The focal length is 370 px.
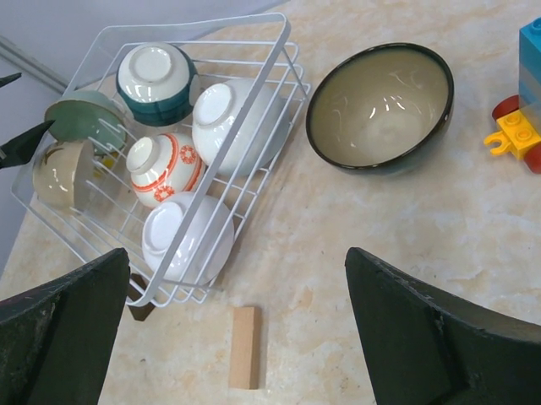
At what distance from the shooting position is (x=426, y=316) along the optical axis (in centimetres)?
8.8

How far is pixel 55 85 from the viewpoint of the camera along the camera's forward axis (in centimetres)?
85.1

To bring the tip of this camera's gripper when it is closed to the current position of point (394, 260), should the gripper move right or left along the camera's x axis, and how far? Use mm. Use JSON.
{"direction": "right", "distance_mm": 121}

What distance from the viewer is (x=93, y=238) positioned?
22.79 inches

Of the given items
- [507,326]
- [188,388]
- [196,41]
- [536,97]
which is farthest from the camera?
[196,41]

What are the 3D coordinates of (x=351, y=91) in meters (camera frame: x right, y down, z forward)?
(0.077, -0.107, 0.358)

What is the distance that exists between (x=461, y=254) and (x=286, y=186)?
0.187 metres

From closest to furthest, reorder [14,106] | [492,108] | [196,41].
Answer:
[492,108] < [196,41] < [14,106]

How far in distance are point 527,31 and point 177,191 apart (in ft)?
1.146

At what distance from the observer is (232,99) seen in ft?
1.249

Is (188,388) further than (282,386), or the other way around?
(188,388)

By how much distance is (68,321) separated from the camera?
92mm

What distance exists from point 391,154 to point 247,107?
0.143 m

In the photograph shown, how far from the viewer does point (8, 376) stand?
0.222 feet

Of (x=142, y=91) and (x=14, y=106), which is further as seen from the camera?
(x=14, y=106)

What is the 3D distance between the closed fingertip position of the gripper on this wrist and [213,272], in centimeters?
24.1

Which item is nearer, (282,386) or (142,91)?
(282,386)

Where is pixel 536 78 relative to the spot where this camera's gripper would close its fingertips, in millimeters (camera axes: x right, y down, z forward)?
(179, -99, 89)

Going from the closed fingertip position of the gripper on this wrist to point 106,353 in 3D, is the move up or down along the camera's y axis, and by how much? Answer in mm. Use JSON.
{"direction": "down", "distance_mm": 30}

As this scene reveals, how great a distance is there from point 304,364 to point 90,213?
1.502 feet

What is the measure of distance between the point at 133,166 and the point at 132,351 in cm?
23.0

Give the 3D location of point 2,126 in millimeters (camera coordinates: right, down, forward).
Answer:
(-590, -169, 763)

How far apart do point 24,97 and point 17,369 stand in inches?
36.97

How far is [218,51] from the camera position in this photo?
1.936 feet

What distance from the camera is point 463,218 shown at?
1.018 ft

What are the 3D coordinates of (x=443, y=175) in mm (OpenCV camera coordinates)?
(152, -24, 332)

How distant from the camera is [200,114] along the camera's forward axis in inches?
15.67
